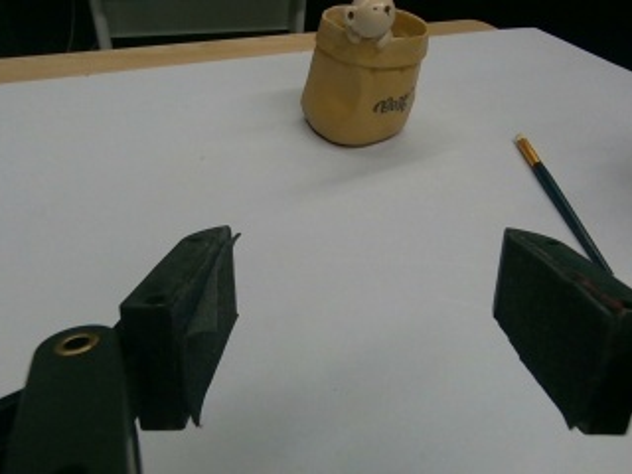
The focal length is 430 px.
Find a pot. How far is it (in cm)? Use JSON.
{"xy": [364, 79], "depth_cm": 28.2}
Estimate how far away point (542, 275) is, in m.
0.08
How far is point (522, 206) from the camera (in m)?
0.29
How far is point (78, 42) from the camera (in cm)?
151.4
